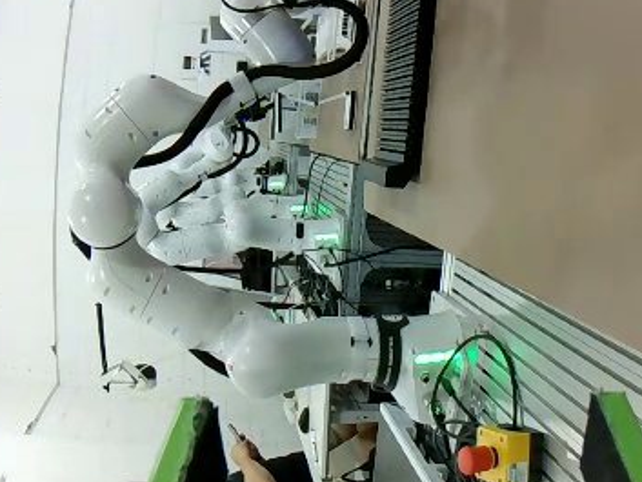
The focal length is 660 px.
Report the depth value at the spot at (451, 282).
approx. 115.0 cm

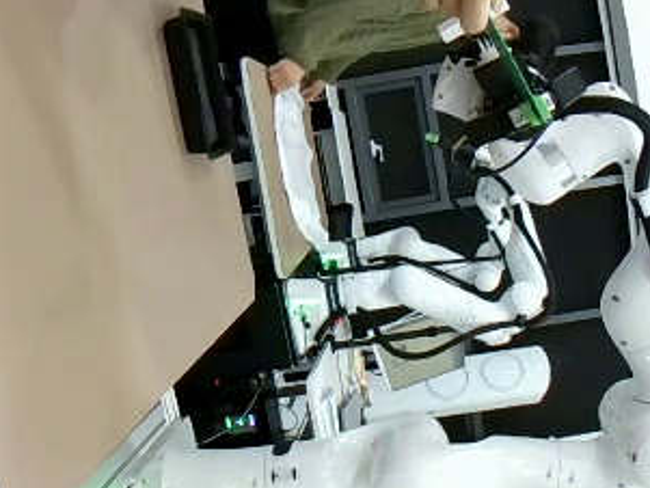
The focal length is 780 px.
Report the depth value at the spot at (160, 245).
approx. 78.4 cm

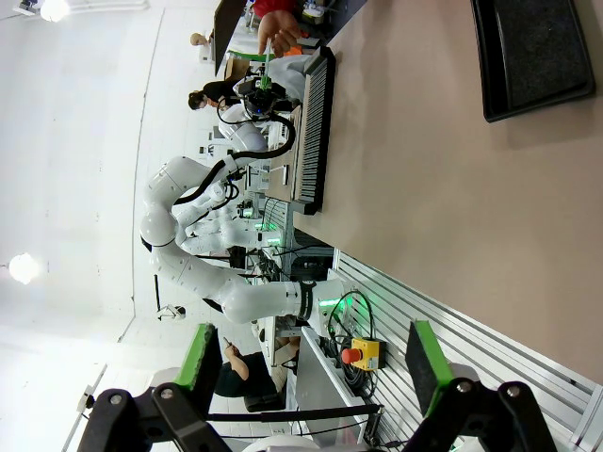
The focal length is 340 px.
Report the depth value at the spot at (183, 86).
approx. 454.3 cm

